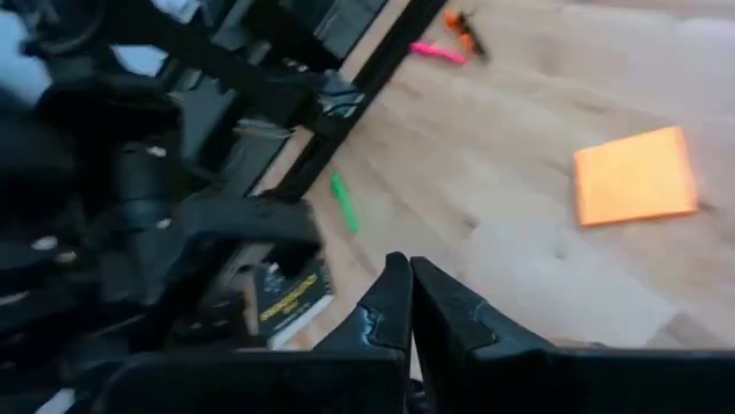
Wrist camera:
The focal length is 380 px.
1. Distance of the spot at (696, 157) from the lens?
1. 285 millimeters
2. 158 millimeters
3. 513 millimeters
1. 285 millimeters
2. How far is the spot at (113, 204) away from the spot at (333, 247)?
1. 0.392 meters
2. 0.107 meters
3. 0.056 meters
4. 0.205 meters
1. 0.392 meters
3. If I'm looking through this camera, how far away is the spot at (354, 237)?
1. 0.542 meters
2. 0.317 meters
1. 0.542 meters
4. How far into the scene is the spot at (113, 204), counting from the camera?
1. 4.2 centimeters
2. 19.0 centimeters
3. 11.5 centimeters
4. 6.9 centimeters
2. 19.0 centimeters
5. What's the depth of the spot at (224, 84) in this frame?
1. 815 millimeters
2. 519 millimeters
2. 519 millimeters
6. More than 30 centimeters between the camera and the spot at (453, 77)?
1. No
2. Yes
2. Yes
